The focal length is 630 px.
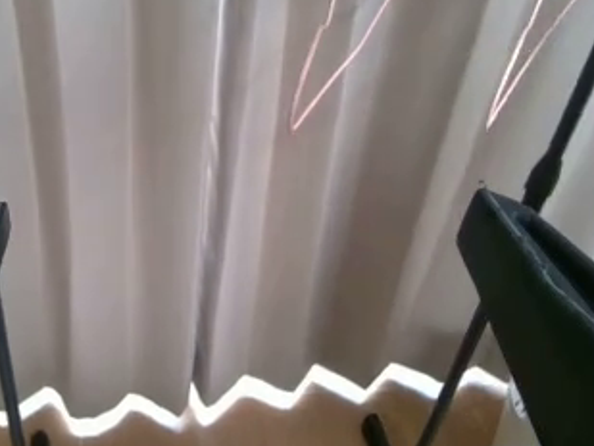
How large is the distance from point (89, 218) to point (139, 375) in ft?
1.54

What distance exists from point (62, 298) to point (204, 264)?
0.28m

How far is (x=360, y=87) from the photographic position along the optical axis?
103.9 centimetres

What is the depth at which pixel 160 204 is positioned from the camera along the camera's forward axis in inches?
42.20

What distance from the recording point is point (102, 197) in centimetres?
102.7

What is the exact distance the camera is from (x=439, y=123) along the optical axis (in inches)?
43.64

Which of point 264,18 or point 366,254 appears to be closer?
point 264,18

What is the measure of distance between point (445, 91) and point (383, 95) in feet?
0.31

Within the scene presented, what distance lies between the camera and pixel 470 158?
119.5 centimetres

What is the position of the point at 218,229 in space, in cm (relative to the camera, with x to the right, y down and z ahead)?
(-14.3, 1.1, 112.1)

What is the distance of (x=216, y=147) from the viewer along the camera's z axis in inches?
40.45

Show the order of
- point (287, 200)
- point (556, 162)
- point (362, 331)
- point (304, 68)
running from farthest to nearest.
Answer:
point (362, 331) → point (287, 200) → point (304, 68) → point (556, 162)

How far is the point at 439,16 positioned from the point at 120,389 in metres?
0.97

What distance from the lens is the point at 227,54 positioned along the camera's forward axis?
93.8 cm

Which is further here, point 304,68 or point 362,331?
point 362,331

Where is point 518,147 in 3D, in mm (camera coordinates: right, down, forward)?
(379, -133, 1197)

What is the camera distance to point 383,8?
96.3 cm

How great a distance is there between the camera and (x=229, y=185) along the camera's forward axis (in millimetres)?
1068

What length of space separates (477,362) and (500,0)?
95.0cm

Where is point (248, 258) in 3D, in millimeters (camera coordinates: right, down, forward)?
(-95, 67, 1207)

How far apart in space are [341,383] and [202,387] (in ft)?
1.18

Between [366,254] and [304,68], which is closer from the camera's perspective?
[304,68]

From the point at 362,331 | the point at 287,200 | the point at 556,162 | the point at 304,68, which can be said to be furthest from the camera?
the point at 362,331
